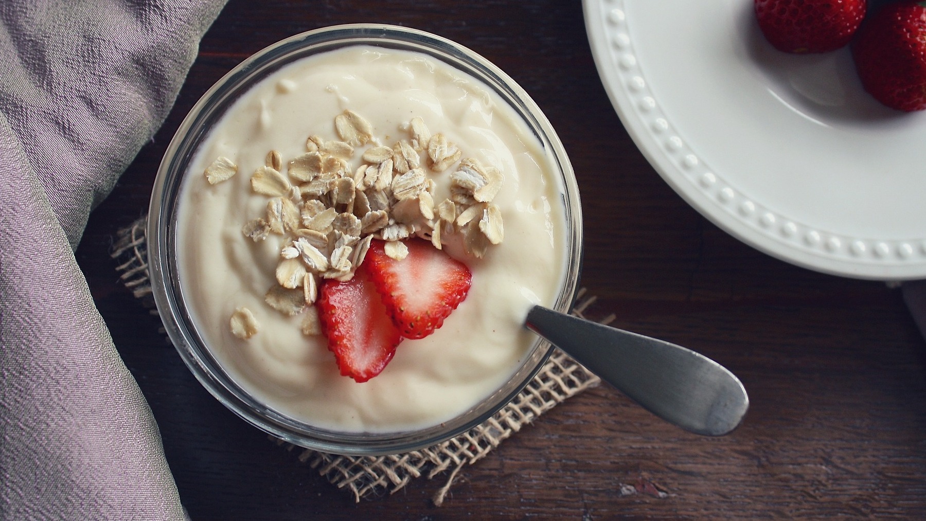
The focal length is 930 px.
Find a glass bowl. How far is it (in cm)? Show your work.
Pixel: (170, 231)
Opposite edges: (217, 398), (473, 54)
Size in the image = sqrt((473 - 217)^2 + (398 - 54)^2) = 429 px
Physical size: about 12.5 cm
Distance from the camera = focal length * physical size / size in the image = 930 * 12.5 / 429 = 27.1 cm
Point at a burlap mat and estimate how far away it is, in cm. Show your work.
Pixel: (411, 462)
Opposite edges: (122, 281), (508, 436)
Size in the image = sqrt((508 - 122)^2 + (436 - 281)^2) = 416 px
Physical size: about 13.6 cm
Distance from the camera = focal length * physical size / size in the image = 930 * 13.6 / 416 = 30.4 cm
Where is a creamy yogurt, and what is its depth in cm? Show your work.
Pixel: (252, 263)
Opposite edges: (249, 91), (494, 391)
Size in the image = sqrt((494 - 249)^2 + (391 - 91)^2) = 387 px
Physical size: about 10.9 cm
Distance from the camera = focal length * physical size / size in the image = 930 * 10.9 / 387 = 26.2 cm
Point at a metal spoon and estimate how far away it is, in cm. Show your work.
Pixel: (650, 372)
Opposite edges: (528, 313), (743, 414)
Size in the image = sqrt((743 - 528)^2 + (414 - 313)^2) = 238 px
Physical size: about 6.0 cm
Distance from the camera = focal length * physical size / size in the image = 930 * 6.0 / 238 = 23.4 cm
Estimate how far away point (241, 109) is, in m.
0.267
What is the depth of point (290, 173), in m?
0.257
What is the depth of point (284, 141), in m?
0.260
